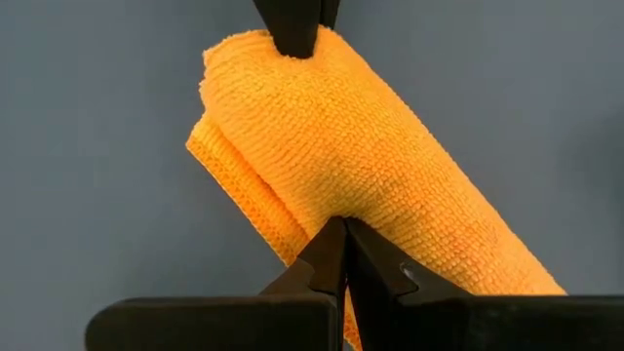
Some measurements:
camera to the point at 578,290 distance pls
Give it in cm. Number only. 12.6
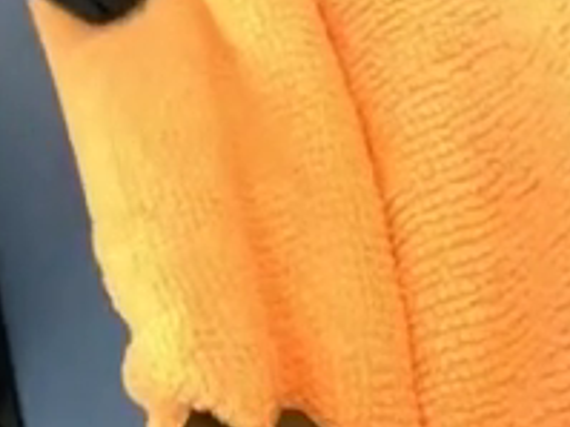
camera to the point at 305,242 distance pls
Give it in cm. Number only. 12.7
